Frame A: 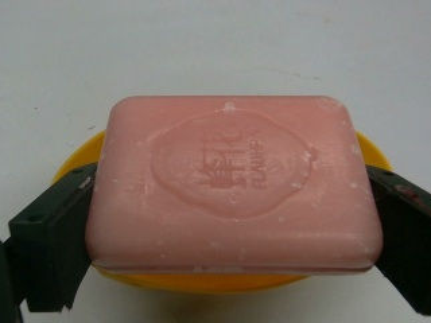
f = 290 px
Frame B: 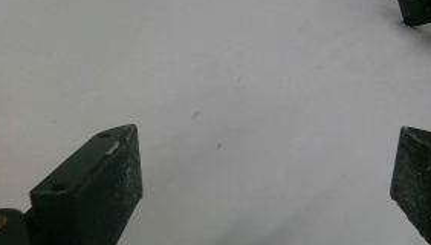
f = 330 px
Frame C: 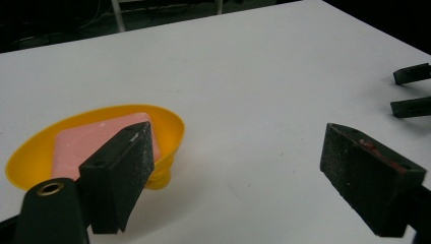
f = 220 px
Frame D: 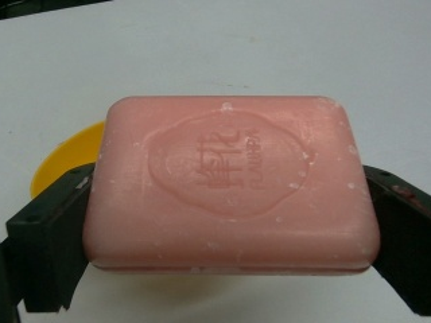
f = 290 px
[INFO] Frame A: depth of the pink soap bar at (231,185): 75 mm
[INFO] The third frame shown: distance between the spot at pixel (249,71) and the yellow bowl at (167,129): 183 mm
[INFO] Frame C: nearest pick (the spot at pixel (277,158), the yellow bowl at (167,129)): The yellow bowl at (167,129)
